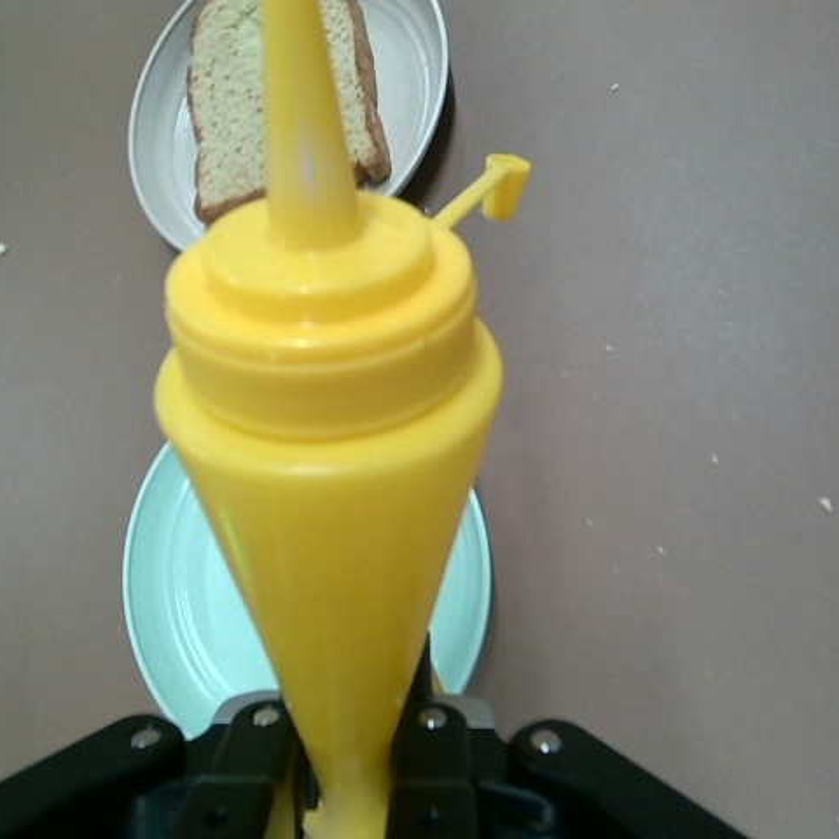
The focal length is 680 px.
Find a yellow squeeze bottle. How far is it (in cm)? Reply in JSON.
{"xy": [325, 402], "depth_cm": 6.0}
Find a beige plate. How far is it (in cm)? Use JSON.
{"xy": [411, 72], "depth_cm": 36.1}
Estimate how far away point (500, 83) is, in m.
0.35
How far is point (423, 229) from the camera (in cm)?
6.6
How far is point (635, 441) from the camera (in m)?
0.31
